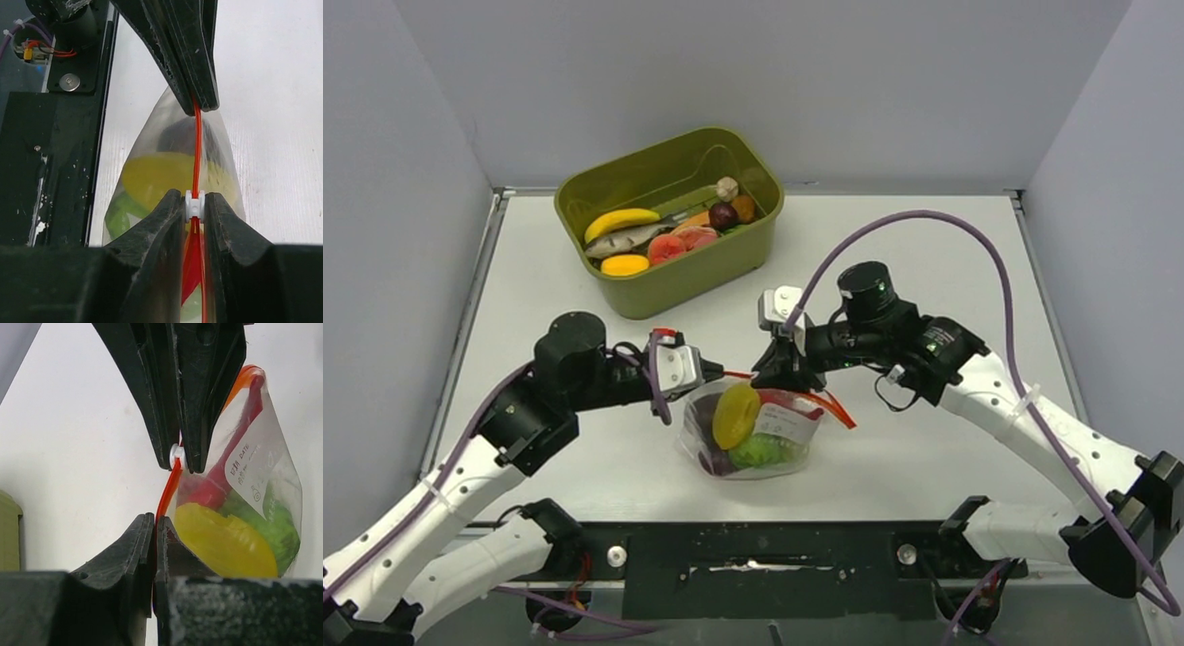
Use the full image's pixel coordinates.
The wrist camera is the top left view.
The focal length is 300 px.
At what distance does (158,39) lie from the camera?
120 millimetres

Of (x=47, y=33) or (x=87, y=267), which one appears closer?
(x=87, y=267)

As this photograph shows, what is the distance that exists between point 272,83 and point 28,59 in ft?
1.229

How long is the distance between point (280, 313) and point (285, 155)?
40.6 cm

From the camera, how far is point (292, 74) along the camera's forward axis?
0.440 m

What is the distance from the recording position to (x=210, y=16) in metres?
0.142

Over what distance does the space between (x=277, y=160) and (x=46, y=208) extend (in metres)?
0.318

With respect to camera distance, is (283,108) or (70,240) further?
(283,108)

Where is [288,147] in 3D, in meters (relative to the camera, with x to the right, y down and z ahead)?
(0.182, -0.020, 0.404)

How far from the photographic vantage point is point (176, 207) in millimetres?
121

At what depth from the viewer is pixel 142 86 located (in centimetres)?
45.4

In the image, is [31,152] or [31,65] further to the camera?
[31,65]

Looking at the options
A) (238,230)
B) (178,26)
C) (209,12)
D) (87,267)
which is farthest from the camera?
(209,12)

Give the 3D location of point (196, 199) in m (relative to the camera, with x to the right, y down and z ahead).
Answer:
(0.017, 0.017, 0.135)

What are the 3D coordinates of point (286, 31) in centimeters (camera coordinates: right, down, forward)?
(20.7, -21.6, 46.6)

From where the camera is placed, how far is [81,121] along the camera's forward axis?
0.441 m

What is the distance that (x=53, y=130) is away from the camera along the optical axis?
43.9 centimetres

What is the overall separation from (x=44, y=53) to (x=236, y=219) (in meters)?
0.464

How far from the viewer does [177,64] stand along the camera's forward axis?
4.97 inches

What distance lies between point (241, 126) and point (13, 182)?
1.057ft

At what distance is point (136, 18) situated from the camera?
0.386 ft

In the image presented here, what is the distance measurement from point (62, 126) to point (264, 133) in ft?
0.948

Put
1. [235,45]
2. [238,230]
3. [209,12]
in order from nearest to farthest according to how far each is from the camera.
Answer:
[238,230]
[209,12]
[235,45]
